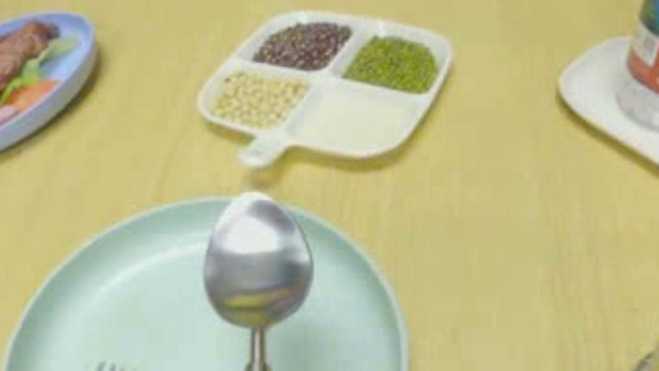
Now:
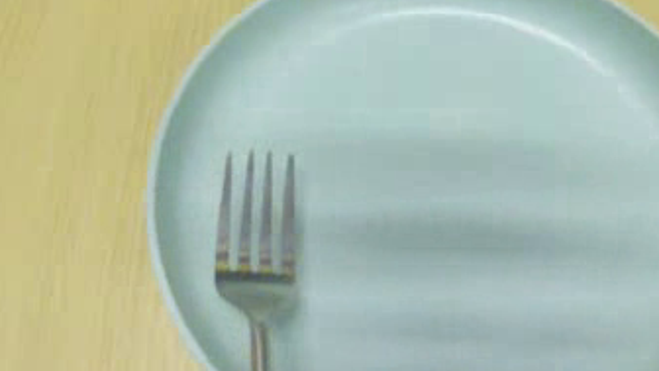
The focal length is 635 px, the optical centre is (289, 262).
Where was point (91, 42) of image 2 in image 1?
[6, 247]
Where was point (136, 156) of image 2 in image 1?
[13, 333]
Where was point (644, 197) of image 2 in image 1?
out of view
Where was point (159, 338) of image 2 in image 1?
out of view
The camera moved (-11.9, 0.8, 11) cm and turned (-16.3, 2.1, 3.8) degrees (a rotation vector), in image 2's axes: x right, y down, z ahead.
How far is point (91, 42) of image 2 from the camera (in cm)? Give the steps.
Same point in image 1: (6, 247)
Lens distortion: too large to triangulate
Depth ≈ 26.6 cm
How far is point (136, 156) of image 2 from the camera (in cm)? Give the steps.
Same point in image 1: (13, 333)
Lens distortion: too large to triangulate
Depth ≈ 24.0 cm
